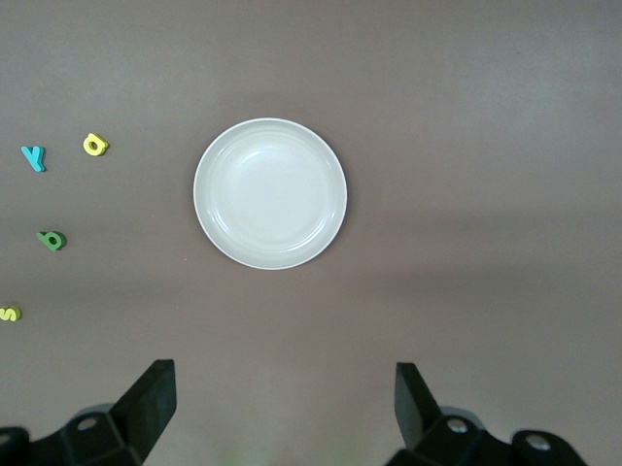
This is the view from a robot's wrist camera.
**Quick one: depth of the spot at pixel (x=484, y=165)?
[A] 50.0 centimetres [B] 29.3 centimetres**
[A]

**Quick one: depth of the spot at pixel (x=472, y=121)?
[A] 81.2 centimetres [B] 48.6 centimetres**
[B]

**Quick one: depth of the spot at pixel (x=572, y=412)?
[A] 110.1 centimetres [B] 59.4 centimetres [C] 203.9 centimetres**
[B]

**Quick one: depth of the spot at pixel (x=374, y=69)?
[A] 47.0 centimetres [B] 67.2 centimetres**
[A]

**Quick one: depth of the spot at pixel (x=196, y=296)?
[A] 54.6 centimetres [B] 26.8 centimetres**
[A]

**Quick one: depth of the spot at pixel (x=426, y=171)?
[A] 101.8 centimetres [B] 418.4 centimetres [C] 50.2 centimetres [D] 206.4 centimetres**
[C]

